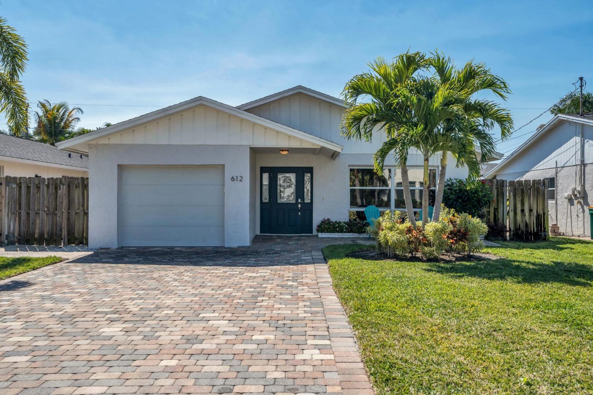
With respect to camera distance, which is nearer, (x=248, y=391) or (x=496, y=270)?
(x=248, y=391)

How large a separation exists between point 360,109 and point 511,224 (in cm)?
670

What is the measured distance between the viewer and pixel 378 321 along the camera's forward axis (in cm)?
433

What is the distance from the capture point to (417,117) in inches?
324

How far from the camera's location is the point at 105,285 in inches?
250

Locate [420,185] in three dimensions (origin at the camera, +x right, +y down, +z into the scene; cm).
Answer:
(418, -42, 1302)

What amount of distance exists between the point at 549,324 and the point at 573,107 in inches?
1072

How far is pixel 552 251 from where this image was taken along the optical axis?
9.40m

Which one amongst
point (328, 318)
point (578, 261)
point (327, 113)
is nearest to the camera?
point (328, 318)

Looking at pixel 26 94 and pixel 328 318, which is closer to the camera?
pixel 328 318

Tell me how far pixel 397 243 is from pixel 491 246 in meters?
3.91

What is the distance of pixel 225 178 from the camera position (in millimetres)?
10367

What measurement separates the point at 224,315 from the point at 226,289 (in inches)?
50.6

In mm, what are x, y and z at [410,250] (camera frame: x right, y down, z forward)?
(2437, 1131, 8266)

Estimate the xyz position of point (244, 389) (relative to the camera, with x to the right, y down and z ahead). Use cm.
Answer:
(-40, 149, 298)

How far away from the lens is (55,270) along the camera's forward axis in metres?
7.56

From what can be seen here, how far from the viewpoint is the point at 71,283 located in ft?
21.4

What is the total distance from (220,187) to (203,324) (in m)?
6.46

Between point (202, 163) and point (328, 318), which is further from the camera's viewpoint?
point (202, 163)

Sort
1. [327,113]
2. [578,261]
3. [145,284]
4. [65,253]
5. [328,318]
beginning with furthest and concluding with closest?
1. [327,113]
2. [65,253]
3. [578,261]
4. [145,284]
5. [328,318]

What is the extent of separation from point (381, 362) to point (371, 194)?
32.8 feet

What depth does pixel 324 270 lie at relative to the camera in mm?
7465

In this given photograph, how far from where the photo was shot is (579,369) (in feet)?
10.3
